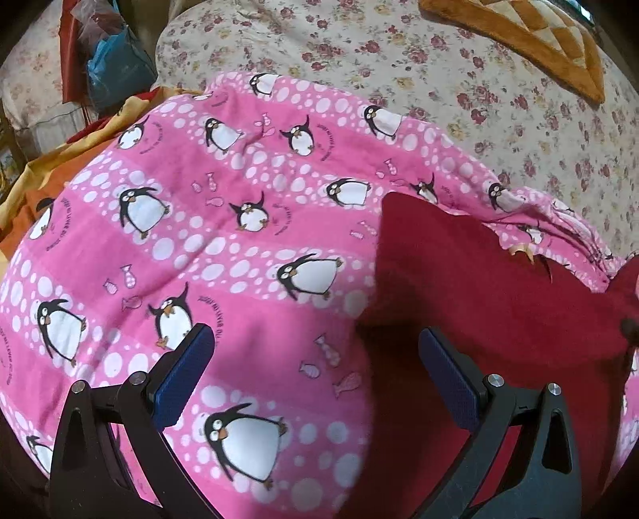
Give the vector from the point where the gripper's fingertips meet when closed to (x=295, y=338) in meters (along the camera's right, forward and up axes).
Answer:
(-0.014, 0.032, -0.017)

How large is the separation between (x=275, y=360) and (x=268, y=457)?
0.214ft

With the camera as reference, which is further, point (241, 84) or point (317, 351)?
point (241, 84)

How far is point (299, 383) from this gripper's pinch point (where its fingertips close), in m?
0.04

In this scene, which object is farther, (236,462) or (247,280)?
(247,280)

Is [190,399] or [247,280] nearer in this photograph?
[190,399]

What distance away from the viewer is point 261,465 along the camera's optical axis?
101 millimetres

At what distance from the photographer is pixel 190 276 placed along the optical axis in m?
0.20

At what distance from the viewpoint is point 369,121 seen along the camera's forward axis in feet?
0.93

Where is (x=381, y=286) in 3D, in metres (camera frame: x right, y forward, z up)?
(0.048, 0.177, -0.018)

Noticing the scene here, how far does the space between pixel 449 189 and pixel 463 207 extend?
0.03m

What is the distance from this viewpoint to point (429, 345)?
10.0cm

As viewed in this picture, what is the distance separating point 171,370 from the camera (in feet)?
0.24

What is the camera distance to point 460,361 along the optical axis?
79mm

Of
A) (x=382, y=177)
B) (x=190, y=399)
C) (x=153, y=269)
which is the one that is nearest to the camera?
(x=190, y=399)

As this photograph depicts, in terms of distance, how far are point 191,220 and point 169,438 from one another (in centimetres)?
19.8

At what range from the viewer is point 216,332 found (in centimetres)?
17.1

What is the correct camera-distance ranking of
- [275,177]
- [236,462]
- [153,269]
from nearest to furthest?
[236,462] → [153,269] → [275,177]

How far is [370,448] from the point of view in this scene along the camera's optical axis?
0.11 m

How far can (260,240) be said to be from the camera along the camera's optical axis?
0.24 metres

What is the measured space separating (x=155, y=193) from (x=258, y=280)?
0.14 metres

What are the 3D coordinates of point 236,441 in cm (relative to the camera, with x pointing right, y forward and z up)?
(-4.7, 11.1, -10.6)

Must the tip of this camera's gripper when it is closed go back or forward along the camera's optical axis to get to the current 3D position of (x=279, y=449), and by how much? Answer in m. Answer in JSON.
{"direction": "back", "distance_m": 0.022}

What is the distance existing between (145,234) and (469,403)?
0.25m

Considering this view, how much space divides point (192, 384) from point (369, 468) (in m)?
0.11

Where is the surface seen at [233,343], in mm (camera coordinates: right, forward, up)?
(-60, 163, -58)

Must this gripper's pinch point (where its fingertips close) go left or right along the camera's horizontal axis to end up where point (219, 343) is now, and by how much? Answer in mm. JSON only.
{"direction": "left", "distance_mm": 71}
